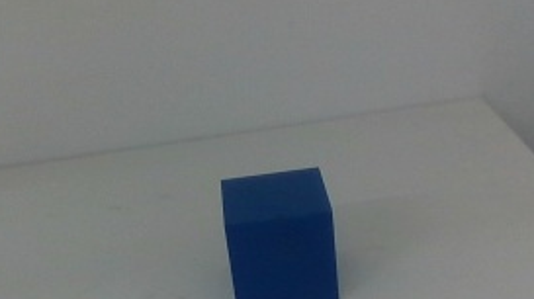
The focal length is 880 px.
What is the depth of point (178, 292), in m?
0.464
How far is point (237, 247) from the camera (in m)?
0.414
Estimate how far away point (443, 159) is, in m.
0.566
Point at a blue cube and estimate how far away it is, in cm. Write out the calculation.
Pixel: (278, 212)
Opposite edges: (227, 247), (334, 233)
Size in pixels = √((334 − 227)² + (247 − 233)²) = 108 px
Actual size ≈ 5.0 cm
Depth = focal length × actual size / size in pixels = 880 × 5.0 / 108 = 40.7 cm
